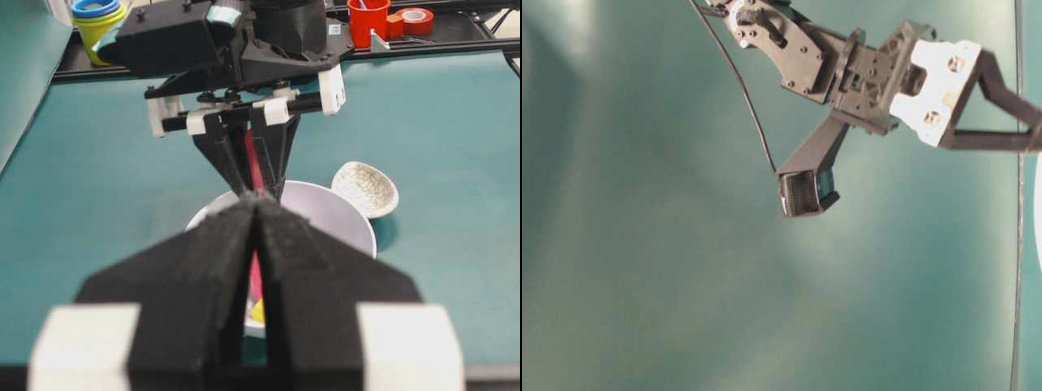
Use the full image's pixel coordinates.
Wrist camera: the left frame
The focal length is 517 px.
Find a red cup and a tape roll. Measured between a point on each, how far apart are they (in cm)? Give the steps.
Red cup: at (367, 19), depth ≈ 72.6 cm
Tape roll: at (414, 16), depth ≈ 78.5 cm
Gap across the image ≈ 8.9 cm
Depth gap = 78.5 - 72.6 = 5.9 cm
Distance = √(gap across the image² + depth gap²) = √(8.9² + 5.9²) = 10.7 cm
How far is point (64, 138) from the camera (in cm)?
63.9
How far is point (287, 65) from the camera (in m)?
0.316
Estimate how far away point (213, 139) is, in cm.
33.2
